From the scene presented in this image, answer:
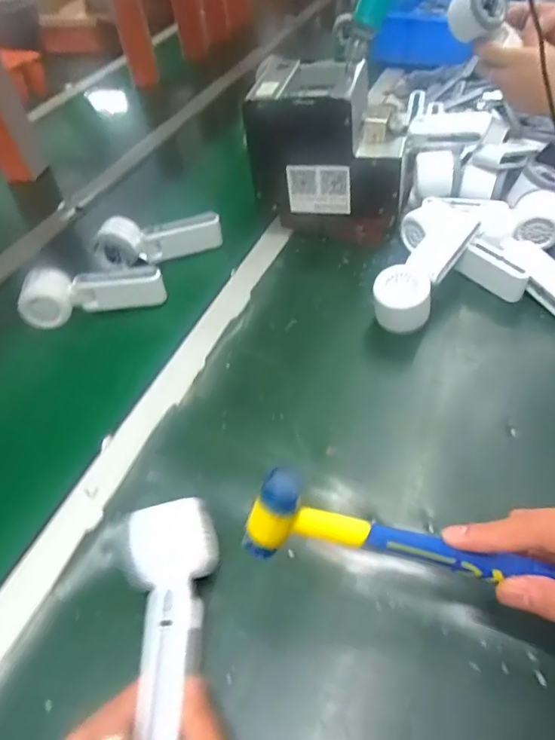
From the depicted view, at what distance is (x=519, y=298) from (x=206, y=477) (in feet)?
1.28

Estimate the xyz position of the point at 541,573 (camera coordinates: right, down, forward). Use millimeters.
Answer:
(158, 121, 316)

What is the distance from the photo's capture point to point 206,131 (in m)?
1.24

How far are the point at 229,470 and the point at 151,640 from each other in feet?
0.53

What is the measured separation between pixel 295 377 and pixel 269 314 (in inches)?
3.75

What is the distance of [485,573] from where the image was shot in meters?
0.31

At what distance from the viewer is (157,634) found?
0.34 meters

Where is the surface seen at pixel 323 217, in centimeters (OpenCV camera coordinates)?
(5.8, -19.1, 66.2)

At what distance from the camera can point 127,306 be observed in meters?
0.64

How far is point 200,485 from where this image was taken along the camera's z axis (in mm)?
454

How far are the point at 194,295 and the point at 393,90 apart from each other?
0.65 metres

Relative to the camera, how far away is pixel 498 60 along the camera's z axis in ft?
2.25

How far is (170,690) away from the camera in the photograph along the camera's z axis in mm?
320

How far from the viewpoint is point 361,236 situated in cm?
67.2

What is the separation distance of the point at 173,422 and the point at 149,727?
0.25m

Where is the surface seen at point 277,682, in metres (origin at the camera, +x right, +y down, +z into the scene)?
(0.000, 0.212, 0.360)

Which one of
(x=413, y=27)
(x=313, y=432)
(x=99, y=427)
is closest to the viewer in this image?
(x=313, y=432)

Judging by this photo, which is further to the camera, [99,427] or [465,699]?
[99,427]

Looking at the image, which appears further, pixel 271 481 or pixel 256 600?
pixel 256 600

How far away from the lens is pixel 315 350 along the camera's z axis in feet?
1.88

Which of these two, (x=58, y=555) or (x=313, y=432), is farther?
(x=313, y=432)

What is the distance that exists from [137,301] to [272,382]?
20.8 centimetres

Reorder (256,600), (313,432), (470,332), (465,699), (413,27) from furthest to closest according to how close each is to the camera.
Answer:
(413,27)
(470,332)
(313,432)
(256,600)
(465,699)
